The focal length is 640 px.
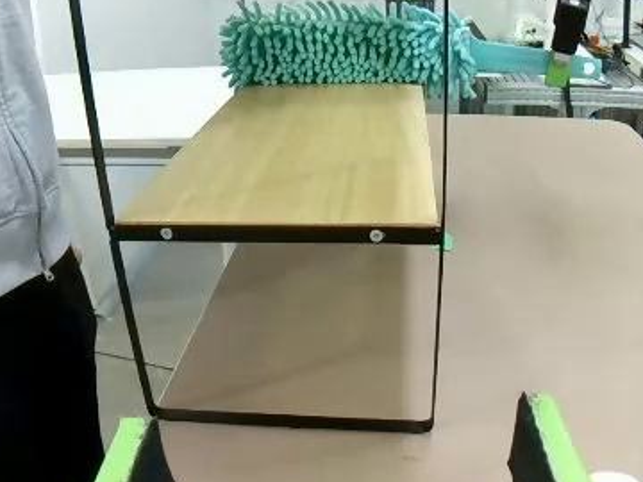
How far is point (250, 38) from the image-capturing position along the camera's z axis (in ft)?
2.169

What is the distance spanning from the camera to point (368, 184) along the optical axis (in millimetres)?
421

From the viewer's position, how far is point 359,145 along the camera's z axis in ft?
1.605

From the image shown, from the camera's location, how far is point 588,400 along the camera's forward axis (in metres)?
0.450

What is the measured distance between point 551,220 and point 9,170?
23.44 inches

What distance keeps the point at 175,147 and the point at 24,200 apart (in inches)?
17.47

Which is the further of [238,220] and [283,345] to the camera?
[283,345]

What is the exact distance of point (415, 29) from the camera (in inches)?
25.12

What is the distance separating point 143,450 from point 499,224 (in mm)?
643

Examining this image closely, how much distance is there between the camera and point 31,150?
60.6cm

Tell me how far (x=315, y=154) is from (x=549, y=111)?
1.742 m

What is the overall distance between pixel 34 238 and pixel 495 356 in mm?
461

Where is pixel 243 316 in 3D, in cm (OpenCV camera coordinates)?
(-7.0, 6.9, 57.8)

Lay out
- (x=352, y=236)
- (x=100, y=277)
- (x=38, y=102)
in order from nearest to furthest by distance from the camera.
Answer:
1. (x=352, y=236)
2. (x=38, y=102)
3. (x=100, y=277)

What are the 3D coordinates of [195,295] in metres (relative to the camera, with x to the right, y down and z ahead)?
(-0.432, 0.187, 2.179)

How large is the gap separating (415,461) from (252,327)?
8.18 inches

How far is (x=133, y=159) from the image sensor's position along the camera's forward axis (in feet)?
3.583

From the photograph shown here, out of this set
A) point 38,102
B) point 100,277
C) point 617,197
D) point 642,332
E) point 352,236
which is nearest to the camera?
point 352,236

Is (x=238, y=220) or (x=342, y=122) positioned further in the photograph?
(x=342, y=122)

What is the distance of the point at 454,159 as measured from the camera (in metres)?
0.911

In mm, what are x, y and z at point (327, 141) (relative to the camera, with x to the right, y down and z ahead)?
(5, -78, 505)

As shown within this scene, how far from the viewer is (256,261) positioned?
669mm
